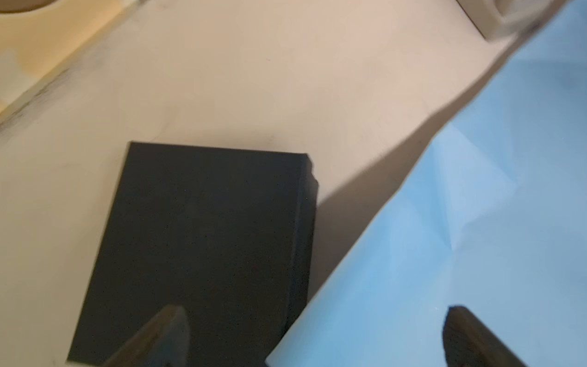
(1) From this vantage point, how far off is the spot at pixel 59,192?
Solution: About 33.0 centimetres from the camera.
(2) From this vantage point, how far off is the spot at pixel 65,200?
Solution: About 32.6 centimetres from the camera.
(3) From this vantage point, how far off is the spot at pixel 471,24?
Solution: About 26.4 centimetres from the camera.
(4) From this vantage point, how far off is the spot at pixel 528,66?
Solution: About 24.6 centimetres from the camera.
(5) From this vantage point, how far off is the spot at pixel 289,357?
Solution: About 19.2 centimetres from the camera.
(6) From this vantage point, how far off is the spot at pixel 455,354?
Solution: About 9.0 centimetres from the camera.
